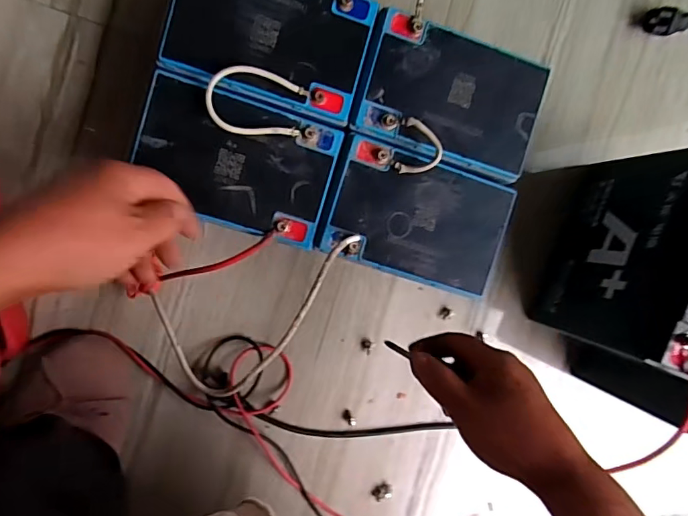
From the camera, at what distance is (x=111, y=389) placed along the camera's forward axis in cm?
42.8

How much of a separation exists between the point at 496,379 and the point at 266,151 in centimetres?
23.4

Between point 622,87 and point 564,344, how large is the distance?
0.285 meters

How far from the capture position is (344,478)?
19.84 inches

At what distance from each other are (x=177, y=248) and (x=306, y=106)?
18.4 cm

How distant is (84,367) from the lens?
1.355 feet

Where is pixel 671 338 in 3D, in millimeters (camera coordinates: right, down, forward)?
(241, 59, 369)

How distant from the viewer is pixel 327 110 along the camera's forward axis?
0.374m

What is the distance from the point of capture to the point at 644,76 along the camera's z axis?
536mm

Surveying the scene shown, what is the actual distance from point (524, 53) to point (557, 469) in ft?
1.321

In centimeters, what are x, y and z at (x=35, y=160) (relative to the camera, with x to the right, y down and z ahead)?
(-27.7, -8.7, 41.5)

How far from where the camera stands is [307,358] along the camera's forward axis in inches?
19.16

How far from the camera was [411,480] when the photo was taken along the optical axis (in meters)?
0.518

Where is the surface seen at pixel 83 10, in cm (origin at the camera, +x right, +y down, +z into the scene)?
(-23.3, -22.1, 41.6)

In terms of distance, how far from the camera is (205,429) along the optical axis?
0.469 metres

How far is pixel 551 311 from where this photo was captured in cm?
49.4

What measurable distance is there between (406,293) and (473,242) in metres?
0.115

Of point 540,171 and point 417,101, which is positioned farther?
point 540,171

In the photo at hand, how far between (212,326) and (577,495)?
325 mm

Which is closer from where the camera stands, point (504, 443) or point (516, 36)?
point (504, 443)

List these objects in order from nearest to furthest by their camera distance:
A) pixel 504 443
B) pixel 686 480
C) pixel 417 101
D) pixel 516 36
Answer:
pixel 504 443 → pixel 417 101 → pixel 516 36 → pixel 686 480

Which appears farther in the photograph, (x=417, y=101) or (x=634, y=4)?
(x=634, y=4)

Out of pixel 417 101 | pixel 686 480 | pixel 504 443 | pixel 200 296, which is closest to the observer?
pixel 504 443
